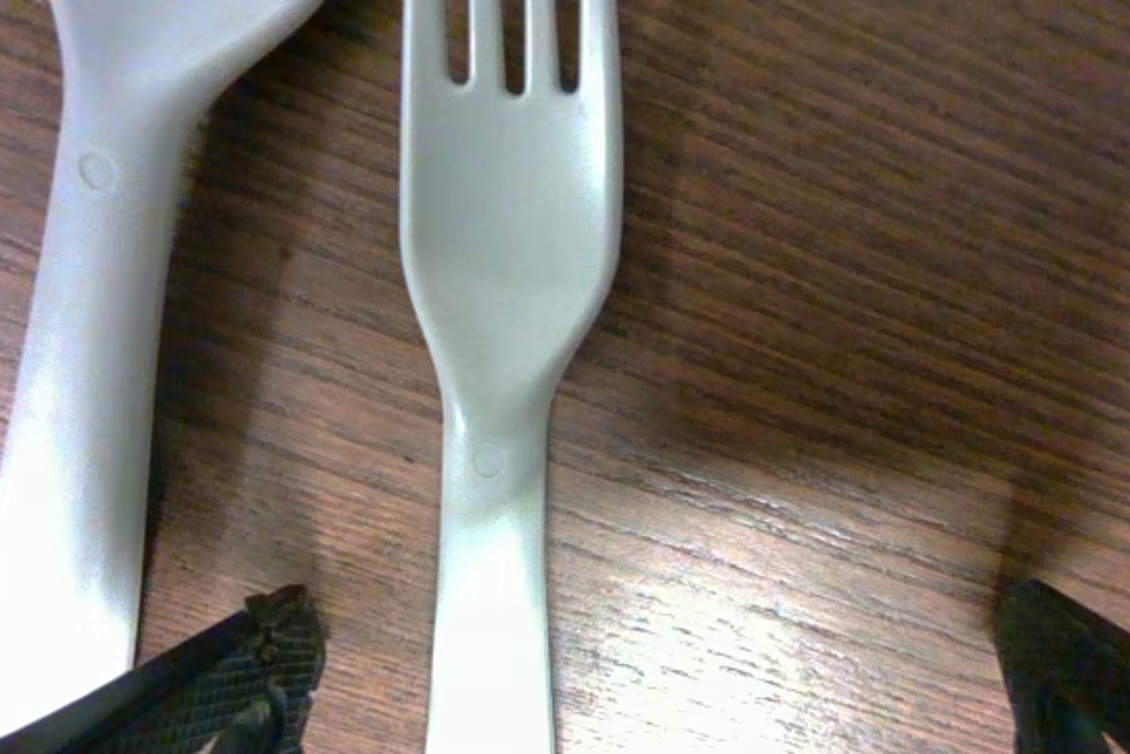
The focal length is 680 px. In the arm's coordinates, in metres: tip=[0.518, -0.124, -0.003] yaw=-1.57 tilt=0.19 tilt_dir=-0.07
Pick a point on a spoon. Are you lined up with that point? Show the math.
Spoon: at (82, 315)
Going straight down, the gripper lands at: (639, 609)
Offset right in the picture: about -0.065 m
Offset up in the picture: about 0.045 m
Picture right, in the arm's axes = (cos(yaw), sin(yaw)) = (cos(-1.57), sin(-1.57)) = (0.001, -1.000)
Picture up, in the arm's axes = (-sin(yaw), cos(yaw)) = (1.000, 0.001)
Move = offset right * picture right + offset up * picture up = -0.065 * (0.001, -1.000) + 0.045 * (1.000, 0.001) = (0.045, 0.065) m
New position = tip + move = (0.518, -0.124) + (0.045, 0.065) = (0.563, -0.059) m
Distance to move = sqrt(0.045^2 + 0.065^2) = 0.079 m
Lined up (within 0.02 m)? 0.079 >= 0.02, so no
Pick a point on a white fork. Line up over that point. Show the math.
White fork: at (507, 210)
Going straight down, the gripper lands at: (639, 609)
Offset right in the picture: about -0.015 m
Offset up in the picture: about 0.057 m
Picture right, in the arm's axes = (cos(yaw), sin(yaw)) = (cos(-1.57), sin(-1.57)) = (0.001, -1.000)
Picture up, in the arm's axes = (-sin(yaw), cos(yaw)) = (1.000, 0.001)
Move = offset right * picture right + offset up * picture up = -0.015 * (0.001, -1.000) + 0.057 * (1.000, 0.001) = (0.057, 0.015) m
New position = tip + move = (0.518, -0.124) + (0.057, 0.015) = (0.575, -0.109) m
Distance to move = sqrt(0.057^2 + 0.015^2) = 0.059 m
Already lined up (within 0.02 m)? 0.059 >= 0.02, so no
